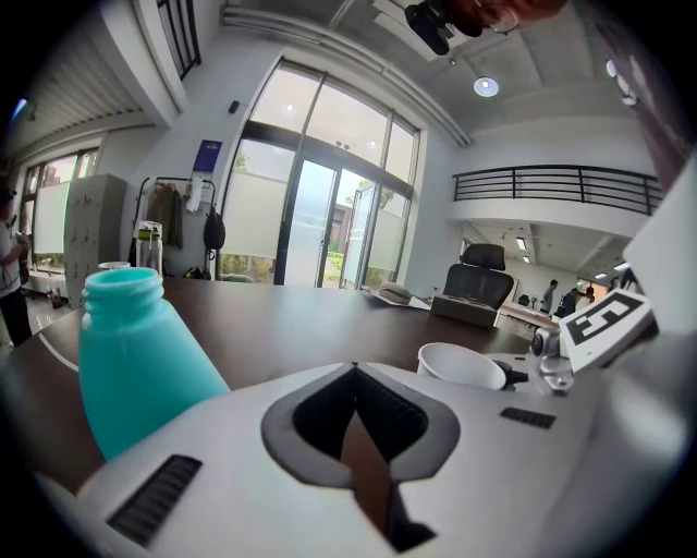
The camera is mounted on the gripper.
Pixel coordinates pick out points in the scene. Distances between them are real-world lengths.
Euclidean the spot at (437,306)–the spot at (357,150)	331 cm
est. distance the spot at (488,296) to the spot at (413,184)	343 cm
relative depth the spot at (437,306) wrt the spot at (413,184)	-280 cm
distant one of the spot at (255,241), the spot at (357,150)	the spot at (357,150)
